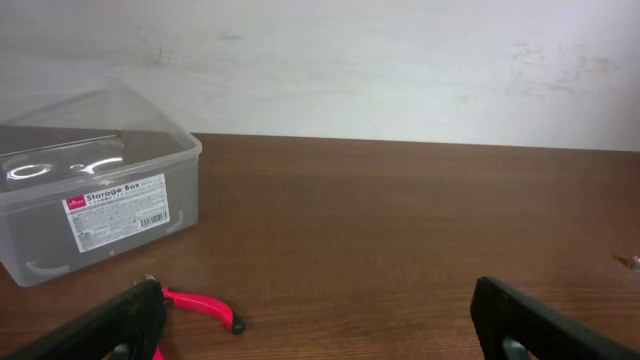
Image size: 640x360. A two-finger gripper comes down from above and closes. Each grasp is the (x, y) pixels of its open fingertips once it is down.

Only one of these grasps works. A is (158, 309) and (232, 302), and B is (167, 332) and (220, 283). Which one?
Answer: B

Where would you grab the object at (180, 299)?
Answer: [[197, 324], [220, 295]]

